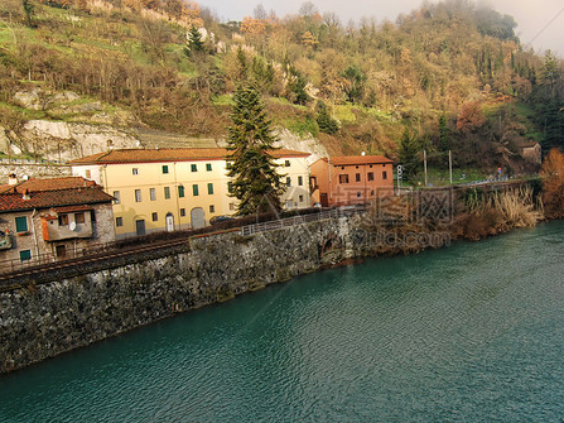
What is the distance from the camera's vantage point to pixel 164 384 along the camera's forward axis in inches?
747

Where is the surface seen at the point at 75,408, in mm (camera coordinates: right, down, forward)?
(-7458, 7330, 17908)

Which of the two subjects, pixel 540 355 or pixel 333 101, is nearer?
pixel 540 355

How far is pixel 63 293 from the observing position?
77.0 feet

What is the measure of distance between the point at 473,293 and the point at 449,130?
51.8 metres

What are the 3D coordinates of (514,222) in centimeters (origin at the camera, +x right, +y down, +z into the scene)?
(2482, 118, 4361)

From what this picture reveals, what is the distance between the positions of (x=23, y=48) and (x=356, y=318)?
5249 centimetres

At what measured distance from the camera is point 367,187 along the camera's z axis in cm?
4851

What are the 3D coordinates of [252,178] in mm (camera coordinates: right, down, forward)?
(-1973, -2598, 35919)

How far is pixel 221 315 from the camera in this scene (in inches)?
1067

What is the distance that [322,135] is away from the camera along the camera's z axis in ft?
211

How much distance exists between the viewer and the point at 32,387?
19906mm

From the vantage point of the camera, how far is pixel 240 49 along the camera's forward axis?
71.3 m

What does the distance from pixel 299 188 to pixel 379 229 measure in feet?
41.2

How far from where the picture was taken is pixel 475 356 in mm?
17833

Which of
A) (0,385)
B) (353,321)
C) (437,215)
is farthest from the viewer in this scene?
(437,215)

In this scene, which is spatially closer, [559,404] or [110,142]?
[559,404]

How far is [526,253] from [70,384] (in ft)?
104

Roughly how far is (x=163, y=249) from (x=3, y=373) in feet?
31.7

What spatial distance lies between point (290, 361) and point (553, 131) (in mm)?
64613

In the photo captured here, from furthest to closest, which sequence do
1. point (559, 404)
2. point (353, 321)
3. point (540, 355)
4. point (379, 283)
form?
point (379, 283) → point (353, 321) → point (540, 355) → point (559, 404)

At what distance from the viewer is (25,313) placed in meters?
22.0

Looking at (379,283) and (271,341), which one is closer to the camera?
(271,341)
